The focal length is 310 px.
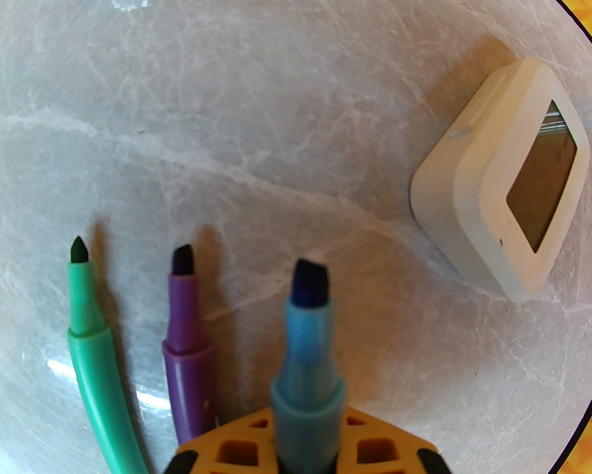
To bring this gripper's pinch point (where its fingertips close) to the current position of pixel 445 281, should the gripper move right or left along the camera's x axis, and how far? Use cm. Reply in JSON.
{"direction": "right", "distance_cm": 4.7}

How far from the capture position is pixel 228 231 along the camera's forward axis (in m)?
0.08

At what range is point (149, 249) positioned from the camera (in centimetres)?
7.8

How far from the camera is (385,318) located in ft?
0.31

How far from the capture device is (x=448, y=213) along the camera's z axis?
0.237 feet

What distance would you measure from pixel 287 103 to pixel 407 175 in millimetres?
42

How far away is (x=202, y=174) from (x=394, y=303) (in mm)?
68

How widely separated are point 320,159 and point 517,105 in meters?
0.07

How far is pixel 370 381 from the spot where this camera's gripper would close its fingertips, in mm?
24

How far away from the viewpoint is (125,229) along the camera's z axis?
76 millimetres

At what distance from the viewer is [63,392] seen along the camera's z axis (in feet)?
0.25

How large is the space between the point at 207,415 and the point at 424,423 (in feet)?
0.28

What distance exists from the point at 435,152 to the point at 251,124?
0.06 metres

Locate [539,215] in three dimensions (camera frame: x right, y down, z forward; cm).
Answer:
(7.6, -1.2, 7.4)

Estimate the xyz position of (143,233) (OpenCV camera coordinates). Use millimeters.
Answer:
(-42, -6, 77)

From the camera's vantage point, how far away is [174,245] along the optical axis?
0.08 m

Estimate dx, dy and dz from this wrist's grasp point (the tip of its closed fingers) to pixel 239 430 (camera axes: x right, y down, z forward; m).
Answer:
(-0.018, -0.003, -0.019)

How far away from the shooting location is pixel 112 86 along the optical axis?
0.227 feet

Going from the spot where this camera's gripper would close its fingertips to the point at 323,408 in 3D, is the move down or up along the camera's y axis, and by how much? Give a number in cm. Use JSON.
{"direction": "up", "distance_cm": 1.9}

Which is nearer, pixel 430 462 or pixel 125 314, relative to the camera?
pixel 430 462

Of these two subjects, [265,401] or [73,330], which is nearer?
[73,330]

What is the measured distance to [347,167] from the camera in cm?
8.6

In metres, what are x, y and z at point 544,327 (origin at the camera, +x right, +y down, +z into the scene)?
(0.124, 0.037, 0.114)

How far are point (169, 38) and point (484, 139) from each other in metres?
0.10

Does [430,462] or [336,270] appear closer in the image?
[430,462]
